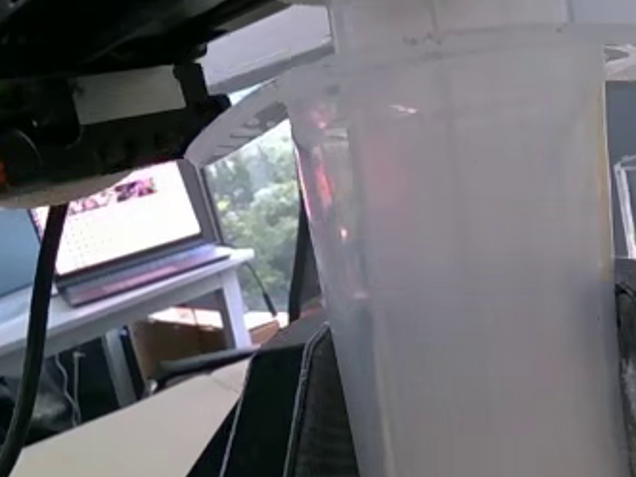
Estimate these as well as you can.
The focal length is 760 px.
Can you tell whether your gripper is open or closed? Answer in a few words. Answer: No, it's not clear from this view.
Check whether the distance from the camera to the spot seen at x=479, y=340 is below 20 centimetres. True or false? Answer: True.
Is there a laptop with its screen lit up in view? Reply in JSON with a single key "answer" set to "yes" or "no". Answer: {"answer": "yes"}
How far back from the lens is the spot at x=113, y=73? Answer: 12.1 centimetres.
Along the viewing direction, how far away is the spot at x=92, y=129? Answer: 12.1 centimetres.
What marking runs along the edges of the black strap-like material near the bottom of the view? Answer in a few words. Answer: Light-coloured edge lines
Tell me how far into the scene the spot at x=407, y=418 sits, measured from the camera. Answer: 7.9 centimetres.
